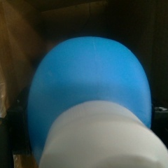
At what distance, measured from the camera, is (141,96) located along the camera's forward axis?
7.8 centimetres

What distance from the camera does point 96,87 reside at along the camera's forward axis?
70mm

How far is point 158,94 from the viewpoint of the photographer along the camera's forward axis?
84 millimetres

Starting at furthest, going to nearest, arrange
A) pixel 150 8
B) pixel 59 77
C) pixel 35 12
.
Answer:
pixel 35 12 → pixel 150 8 → pixel 59 77

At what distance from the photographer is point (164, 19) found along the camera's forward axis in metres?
0.089

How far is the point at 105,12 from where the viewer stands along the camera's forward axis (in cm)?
21.6

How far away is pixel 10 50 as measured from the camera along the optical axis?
89 mm

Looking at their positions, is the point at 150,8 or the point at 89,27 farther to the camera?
the point at 89,27

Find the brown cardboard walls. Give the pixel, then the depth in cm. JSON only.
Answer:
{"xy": [4, 59], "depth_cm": 8.0}

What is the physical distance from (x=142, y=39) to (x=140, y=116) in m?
0.066

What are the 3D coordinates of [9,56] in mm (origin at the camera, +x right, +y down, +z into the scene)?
(-45, -17, 87)

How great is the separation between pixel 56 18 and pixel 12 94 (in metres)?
0.173

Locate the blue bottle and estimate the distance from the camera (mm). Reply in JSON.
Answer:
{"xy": [89, 84], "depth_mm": 69}

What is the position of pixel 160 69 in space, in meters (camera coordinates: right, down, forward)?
(0.040, -0.008, 0.086)

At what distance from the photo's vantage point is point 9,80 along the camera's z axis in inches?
3.32

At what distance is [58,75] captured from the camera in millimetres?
70

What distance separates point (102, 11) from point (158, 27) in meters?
0.140

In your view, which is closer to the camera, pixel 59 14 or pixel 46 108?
pixel 46 108
